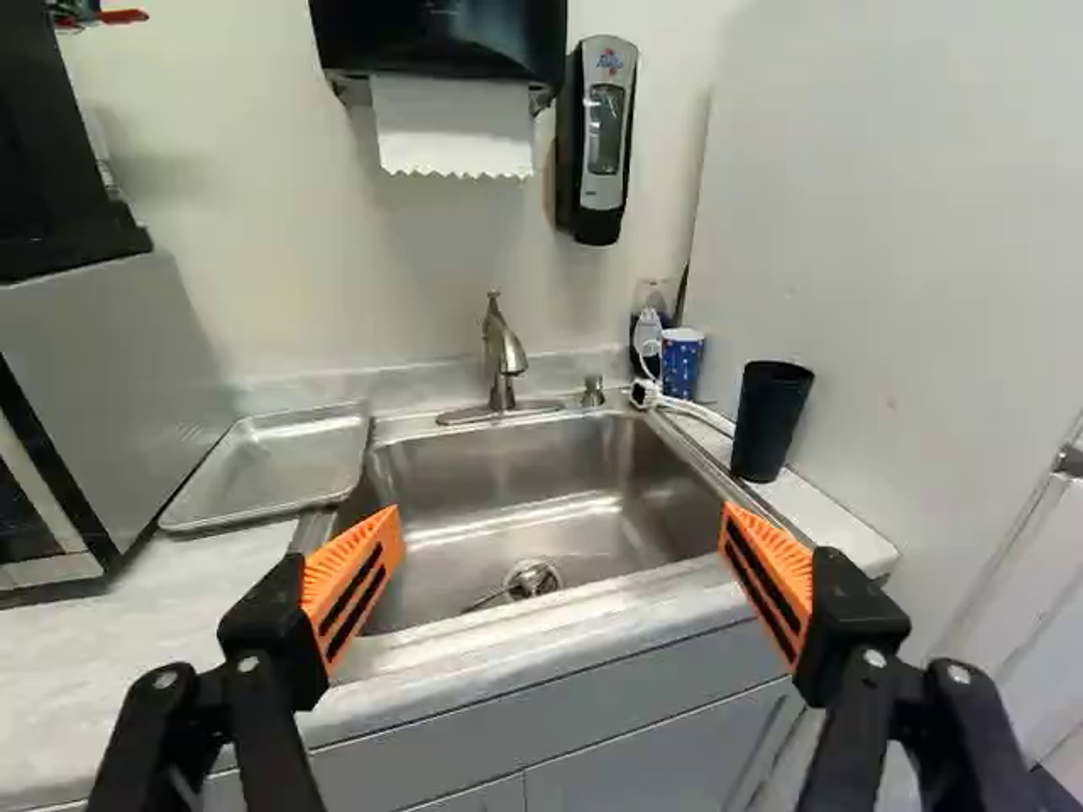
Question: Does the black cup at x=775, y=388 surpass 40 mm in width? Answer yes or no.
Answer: yes

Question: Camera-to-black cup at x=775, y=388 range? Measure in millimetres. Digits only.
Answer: 540

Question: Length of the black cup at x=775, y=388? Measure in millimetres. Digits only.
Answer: 179

